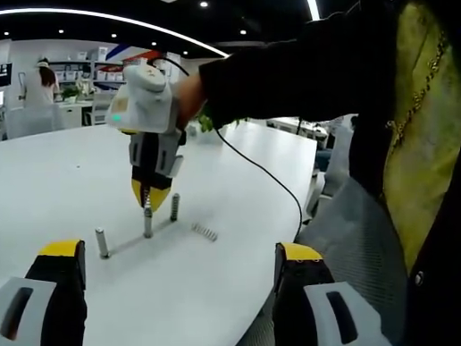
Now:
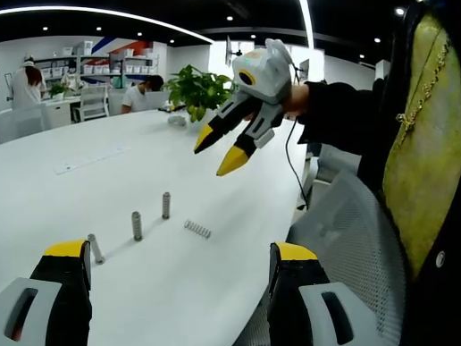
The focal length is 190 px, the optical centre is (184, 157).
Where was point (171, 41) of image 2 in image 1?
[185, 53]
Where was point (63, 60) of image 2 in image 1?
[77, 64]
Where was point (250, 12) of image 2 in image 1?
[262, 26]
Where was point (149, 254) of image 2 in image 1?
[155, 252]
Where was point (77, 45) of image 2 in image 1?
[91, 50]
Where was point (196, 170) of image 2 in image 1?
[206, 176]
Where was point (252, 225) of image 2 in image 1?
[258, 231]
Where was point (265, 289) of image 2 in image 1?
[270, 291]
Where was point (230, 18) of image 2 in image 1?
[243, 32]
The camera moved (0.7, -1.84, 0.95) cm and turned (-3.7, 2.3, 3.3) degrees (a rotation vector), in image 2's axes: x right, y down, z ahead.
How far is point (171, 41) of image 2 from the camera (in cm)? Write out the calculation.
Match in image 1: (185, 53)
Lens distortion: too large to triangulate
Depth by eye: about 603.0 cm
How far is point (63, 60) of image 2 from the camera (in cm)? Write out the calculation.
Match in image 1: (77, 64)
Lens distortion: too large to triangulate
Depth by eye: about 403.5 cm
